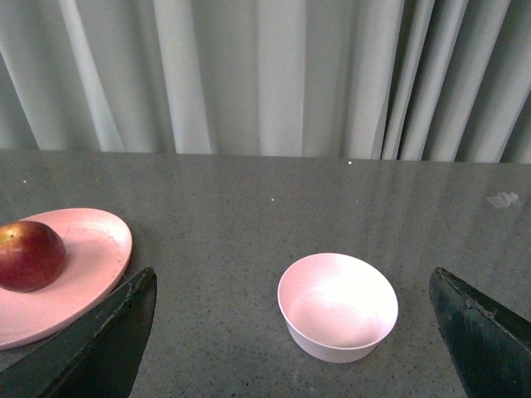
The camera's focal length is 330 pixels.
Sideways adjustment for the apple, in mm? 277 millimeters to the left
tcp to the apple along the approach axis, how far
Use mm. 222 millimeters
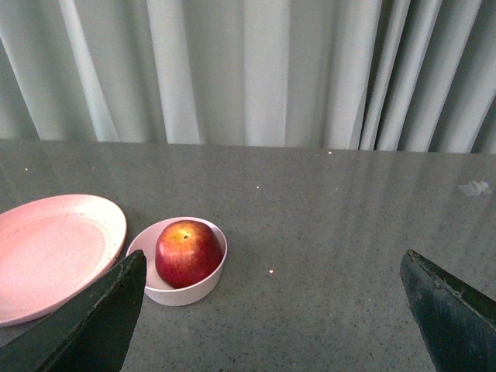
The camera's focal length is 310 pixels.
Sideways adjustment for the apple, in mm? 74 millimeters to the left
tcp to the apple along the approach axis, how far
Use mm. 185 millimeters
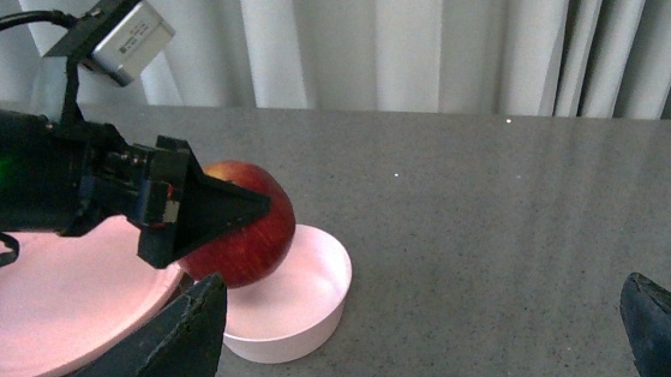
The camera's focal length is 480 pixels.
Sideways adjustment for the apple, in mm? 100 millimeters to the left
tcp to the apple along the approach axis, how far
Use mm. 175 millimeters
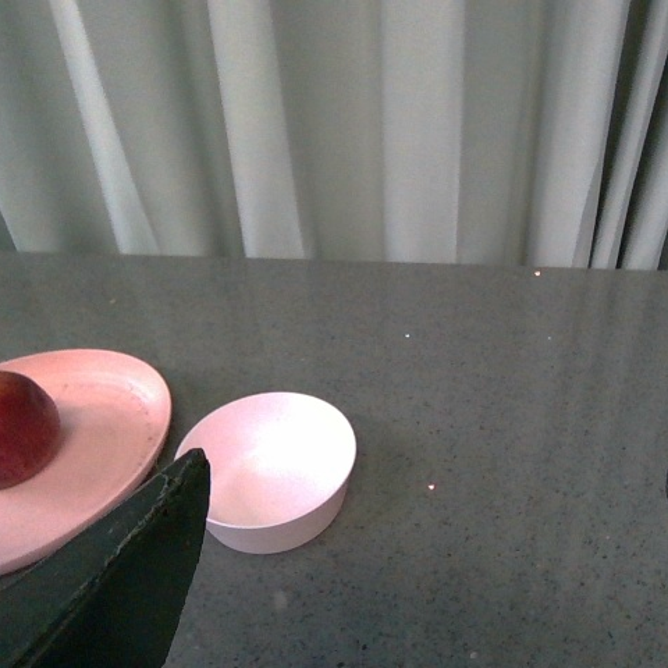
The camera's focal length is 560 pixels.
Sideways adjustment for the apple, in mm? 274 millimeters to the left
tcp to the apple along the approach axis, how far
Use mm. 220 millimeters
